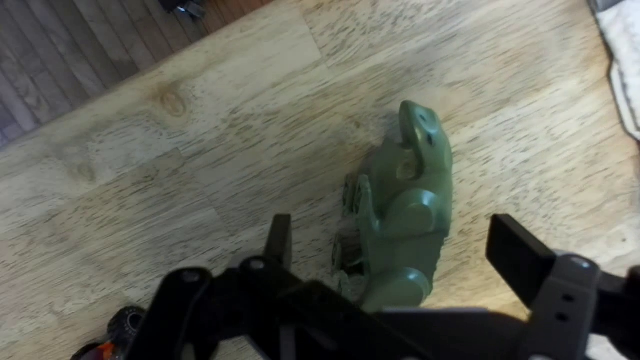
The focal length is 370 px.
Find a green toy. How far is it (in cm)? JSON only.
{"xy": [398, 194], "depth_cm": 19.0}
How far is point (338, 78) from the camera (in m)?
0.210
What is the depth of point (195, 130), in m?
0.215
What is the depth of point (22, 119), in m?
1.148
